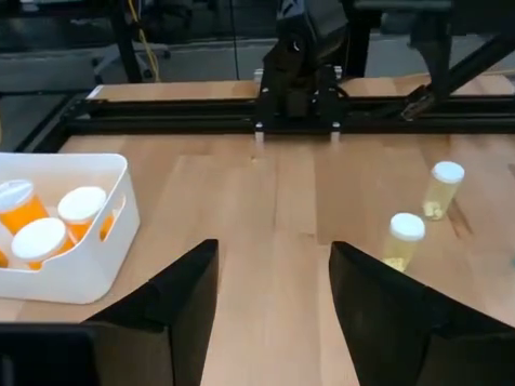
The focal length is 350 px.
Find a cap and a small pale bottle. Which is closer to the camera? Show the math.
Cap: at (408, 230), depth ~ 28.9 cm
Small pale bottle: at (447, 172), depth ~ 33.7 cm
Compare the depths: 28.9 < 33.7
Closer to the camera: cap
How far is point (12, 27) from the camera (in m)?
3.208
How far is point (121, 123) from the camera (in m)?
0.541
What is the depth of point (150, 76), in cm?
259.9
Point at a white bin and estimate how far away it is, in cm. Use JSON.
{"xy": [74, 279], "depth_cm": 30.2}
